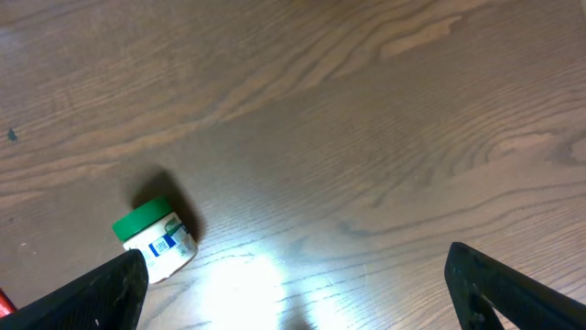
[request] Using the camera's axis convention (x right, y down, z forward), give the vector in inches that goes from the gripper's fingertips to the green lid.
[reply] -6.2, 0.7, 9.6
[request] in camera coordinates (x right, y down, z forward), what is the position of the jar? use inches.
[reply] -6.0, 2.9, 12.7
